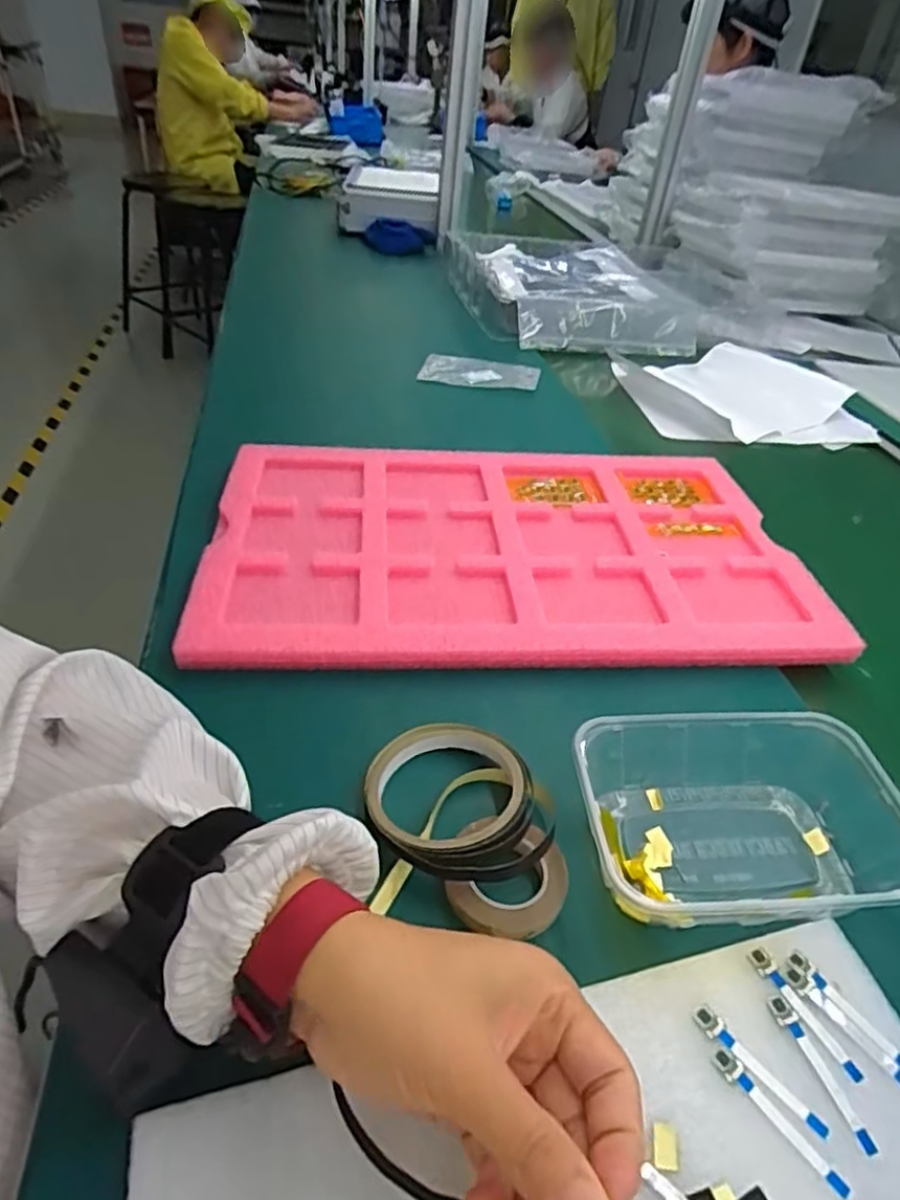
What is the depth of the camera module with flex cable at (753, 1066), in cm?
29.2
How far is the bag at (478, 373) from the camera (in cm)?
89.5
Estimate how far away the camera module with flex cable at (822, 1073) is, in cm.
29.4
